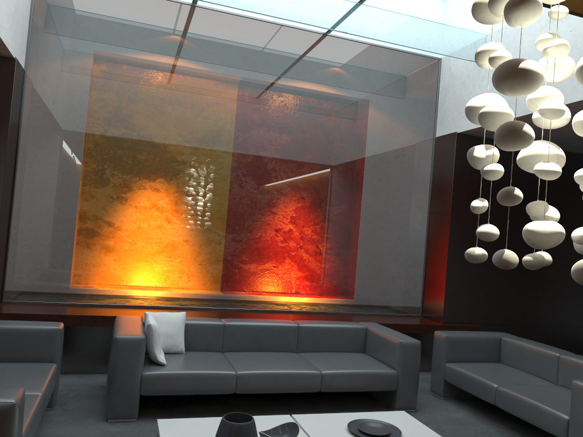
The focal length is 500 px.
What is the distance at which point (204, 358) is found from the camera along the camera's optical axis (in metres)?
4.46

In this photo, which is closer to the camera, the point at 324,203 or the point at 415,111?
the point at 324,203

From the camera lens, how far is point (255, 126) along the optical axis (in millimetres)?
6037

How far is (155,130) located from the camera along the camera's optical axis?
5.67m

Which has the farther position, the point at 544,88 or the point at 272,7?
the point at 272,7

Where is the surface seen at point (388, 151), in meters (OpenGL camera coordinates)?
(1.27, 0.88, -6.59)

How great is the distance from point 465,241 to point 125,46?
4.66 m

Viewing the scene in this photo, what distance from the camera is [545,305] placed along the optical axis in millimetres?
6793

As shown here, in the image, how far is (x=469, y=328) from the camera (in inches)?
248

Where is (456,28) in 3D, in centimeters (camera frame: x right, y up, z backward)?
(191, 220, -584)

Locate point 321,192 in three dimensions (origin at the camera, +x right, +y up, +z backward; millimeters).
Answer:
(380, 330, -6300)

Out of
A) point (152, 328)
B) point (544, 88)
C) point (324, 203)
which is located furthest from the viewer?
point (324, 203)

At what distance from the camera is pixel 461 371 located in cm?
487

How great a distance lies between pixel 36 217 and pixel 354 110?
391cm

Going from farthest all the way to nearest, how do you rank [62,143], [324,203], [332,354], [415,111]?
[415,111]
[324,203]
[62,143]
[332,354]

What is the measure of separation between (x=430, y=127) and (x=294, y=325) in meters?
3.44

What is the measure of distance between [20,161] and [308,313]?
3.63 metres

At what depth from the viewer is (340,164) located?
6379 mm

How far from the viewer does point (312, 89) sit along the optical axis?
6.26 metres

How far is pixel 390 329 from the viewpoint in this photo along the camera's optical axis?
5107 mm

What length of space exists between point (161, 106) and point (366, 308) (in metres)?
3.51

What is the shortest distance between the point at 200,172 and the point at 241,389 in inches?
104

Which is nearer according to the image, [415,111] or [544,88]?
[544,88]
